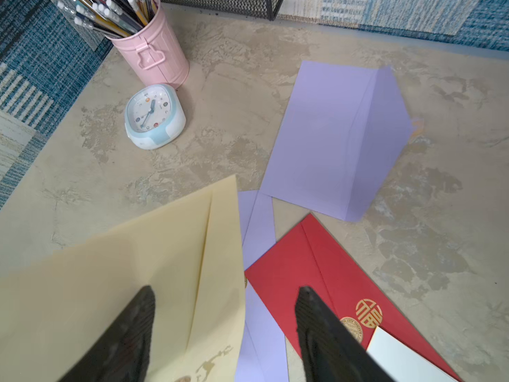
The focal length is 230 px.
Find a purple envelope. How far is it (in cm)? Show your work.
Pixel: (347, 128)
Edge pixels: (319, 211), (366, 68)
Span in pixels = sqrt((366 - 319)^2 + (211 - 68)^2) = 151 px
Real span ≈ 22.0 cm
Depth = focal length * real span / span in pixels = 230 * 22.0 / 151 = 33.5 cm
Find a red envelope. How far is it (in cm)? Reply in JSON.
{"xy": [306, 260], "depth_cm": 28.2}
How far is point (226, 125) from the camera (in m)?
0.376
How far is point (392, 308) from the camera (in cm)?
24.8
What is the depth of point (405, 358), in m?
0.232
